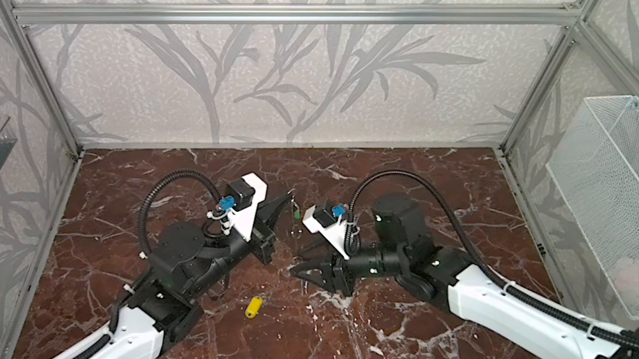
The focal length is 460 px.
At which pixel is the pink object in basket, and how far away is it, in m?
(632, 280), 0.745 m
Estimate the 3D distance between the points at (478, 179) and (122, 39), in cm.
93.6
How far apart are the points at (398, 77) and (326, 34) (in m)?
0.223
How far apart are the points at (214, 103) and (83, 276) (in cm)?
52.0
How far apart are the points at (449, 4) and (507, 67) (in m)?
0.251
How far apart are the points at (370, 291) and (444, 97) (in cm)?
55.0
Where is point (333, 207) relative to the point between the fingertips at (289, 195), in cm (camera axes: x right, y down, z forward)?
6.5, 1.7, -2.1
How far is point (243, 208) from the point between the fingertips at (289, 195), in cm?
12.7
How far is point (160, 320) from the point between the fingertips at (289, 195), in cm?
26.1
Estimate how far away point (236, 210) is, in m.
0.589
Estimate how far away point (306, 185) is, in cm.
115.5
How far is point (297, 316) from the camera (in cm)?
93.1
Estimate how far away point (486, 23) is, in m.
1.021
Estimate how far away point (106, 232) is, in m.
1.063
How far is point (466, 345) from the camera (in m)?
0.897
